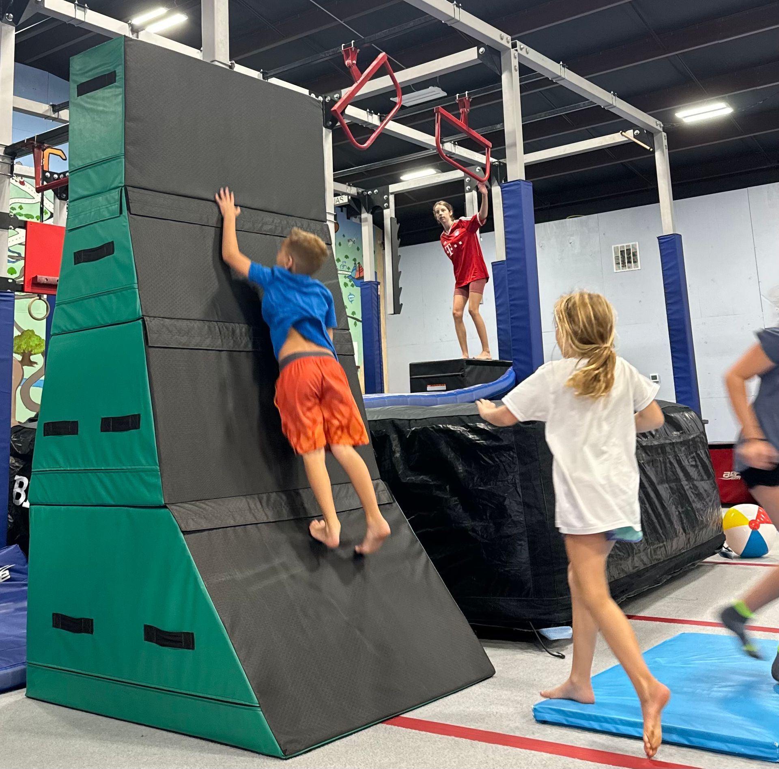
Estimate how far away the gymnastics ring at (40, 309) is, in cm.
796.9
